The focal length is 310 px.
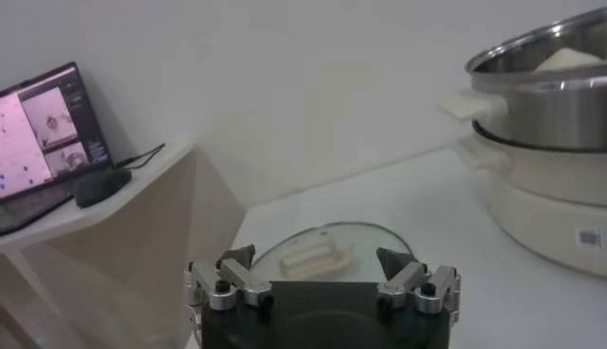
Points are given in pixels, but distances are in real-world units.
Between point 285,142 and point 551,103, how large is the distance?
1.719 ft

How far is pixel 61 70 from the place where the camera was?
66.8 cm

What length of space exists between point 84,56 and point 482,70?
0.774 m

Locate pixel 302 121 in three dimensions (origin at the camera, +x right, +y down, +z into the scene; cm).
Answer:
(-0.7, -12.1, 70.2)

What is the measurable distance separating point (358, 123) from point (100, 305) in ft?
3.095

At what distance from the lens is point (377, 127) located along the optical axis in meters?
0.695

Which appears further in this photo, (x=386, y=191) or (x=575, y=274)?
(x=386, y=191)

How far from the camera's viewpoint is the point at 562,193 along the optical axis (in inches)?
11.73

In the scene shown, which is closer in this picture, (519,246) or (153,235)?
(519,246)

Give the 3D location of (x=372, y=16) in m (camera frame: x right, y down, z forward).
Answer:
(0.132, -0.313, 0.611)

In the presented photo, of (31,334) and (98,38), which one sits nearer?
(98,38)

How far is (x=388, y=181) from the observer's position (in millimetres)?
653

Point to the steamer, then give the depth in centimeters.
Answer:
[550, 114], 27.1 centimeters

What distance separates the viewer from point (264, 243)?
60.1 cm

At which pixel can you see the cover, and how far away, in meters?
(308, 254), 0.426 meters

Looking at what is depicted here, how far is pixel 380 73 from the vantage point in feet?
2.136

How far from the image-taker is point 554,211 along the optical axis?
1.034 feet

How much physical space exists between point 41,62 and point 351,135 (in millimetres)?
711

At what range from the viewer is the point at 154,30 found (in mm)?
647
